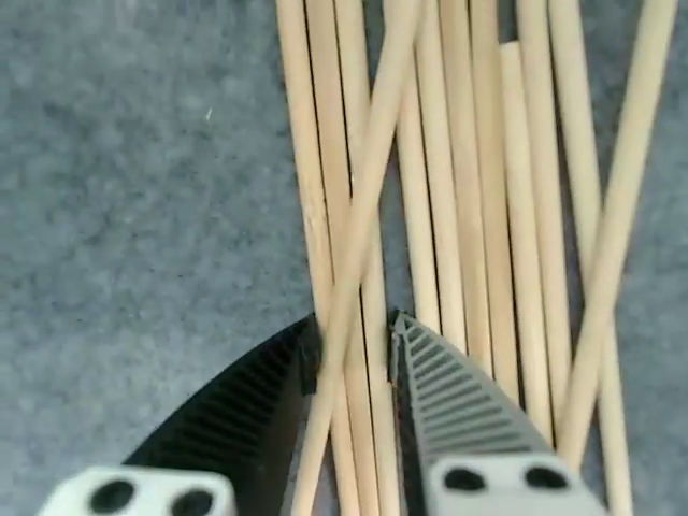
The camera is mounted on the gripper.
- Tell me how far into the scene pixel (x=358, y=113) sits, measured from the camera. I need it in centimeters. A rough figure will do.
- The depth is 12 centimeters.
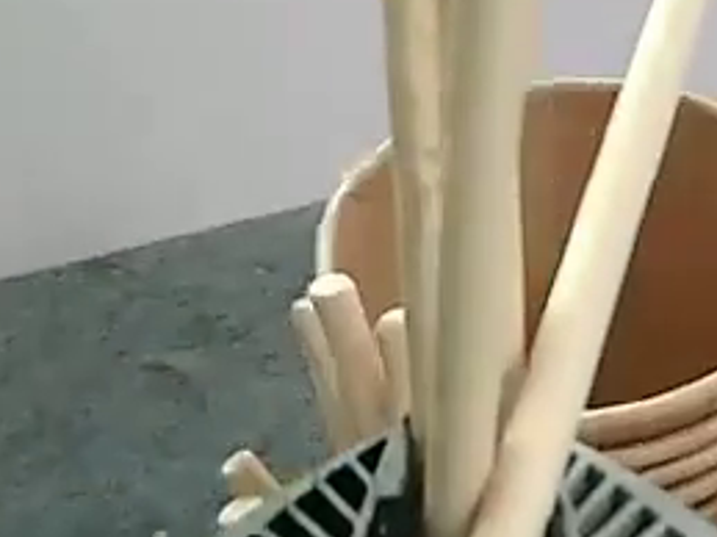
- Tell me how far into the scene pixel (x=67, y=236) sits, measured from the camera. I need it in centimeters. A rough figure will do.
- The depth is 54 centimeters.
